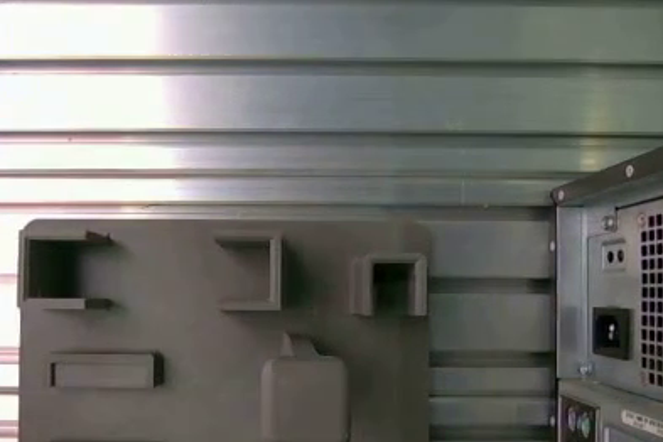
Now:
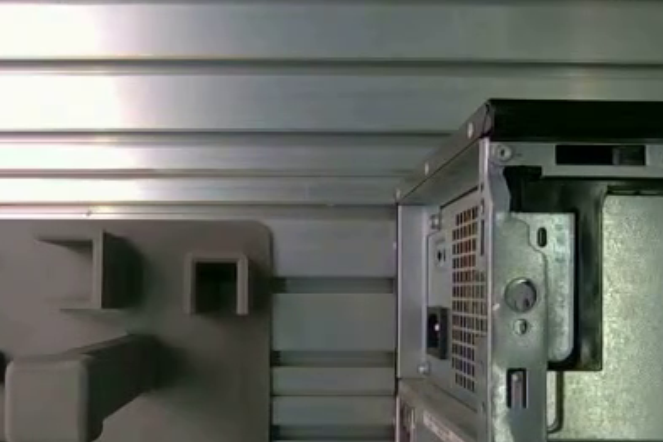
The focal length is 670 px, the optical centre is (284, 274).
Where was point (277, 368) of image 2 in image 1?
[434, 369]
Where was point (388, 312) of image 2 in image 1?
[543, 313]
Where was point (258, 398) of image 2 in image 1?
[420, 399]
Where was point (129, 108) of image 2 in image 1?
[283, 109]
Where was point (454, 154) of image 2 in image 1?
out of view
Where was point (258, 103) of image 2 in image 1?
[413, 104]
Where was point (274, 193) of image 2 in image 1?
[429, 194]
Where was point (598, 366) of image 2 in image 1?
out of view
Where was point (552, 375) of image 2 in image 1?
out of view
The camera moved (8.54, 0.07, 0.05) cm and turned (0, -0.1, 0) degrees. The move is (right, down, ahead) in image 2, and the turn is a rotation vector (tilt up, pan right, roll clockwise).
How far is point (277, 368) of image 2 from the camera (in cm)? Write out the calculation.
Match in image 1: (434, 369)
Lens distortion: small
Corrected for the turn = (434, 369) rotated by (0, 0.1, 0) degrees = (435, 369)
Disparity in x = 435 - 277 = 158 px
Pixels from centre = 435 - 284 = 151 px
Depth = (focal length × move right - pixels from centre × move ahead) / disparity = (670 × 8.54 - 151 × 0.05) / 158 = (5721.8 - 7.55) / 158 = 5714.25 / 158 = 36.2 cm
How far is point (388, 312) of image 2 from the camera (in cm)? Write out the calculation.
Match in image 1: (543, 313)
Lens distortion: small
Corrected for the turn = (543, 313) rotated by (0, 0.1, 0) degrees = (544, 313)
Disparity in x = 544 - 388 = 156 px
Pixels from centre = 544 - 284 = 260 px
Depth = (focal length × move right - pixels from centre × move ahead) / disparity = (670 × 8.54 - 260 × 0.05) / 156 = (5721.8 - 13) / 156 = 5708.8 / 156 = 36.6 cm
